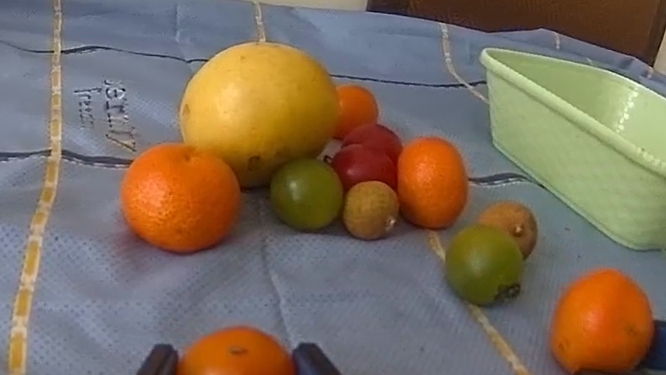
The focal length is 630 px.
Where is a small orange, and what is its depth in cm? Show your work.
Location: (432, 179)
Opposite edges: (432, 136), (432, 228)
Span in pixels = 228 - 136 = 92 px
Real span: about 3.9 cm
Depth = focal length * real span / span in pixels = 630 * 3.9 / 92 = 26.7 cm
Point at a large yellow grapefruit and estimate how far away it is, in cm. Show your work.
Location: (263, 107)
Opposite edges: (203, 66), (318, 153)
Span in pixels = sqrt((318 - 203)^2 + (153 - 66)^2) = 144 px
Real span: about 5.7 cm
Depth = focal length * real span / span in pixels = 630 * 5.7 / 144 = 24.9 cm
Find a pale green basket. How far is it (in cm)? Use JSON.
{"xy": [644, 168], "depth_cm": 25.5}
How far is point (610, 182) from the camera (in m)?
0.279
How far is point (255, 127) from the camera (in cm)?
23.7
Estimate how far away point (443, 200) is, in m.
0.252
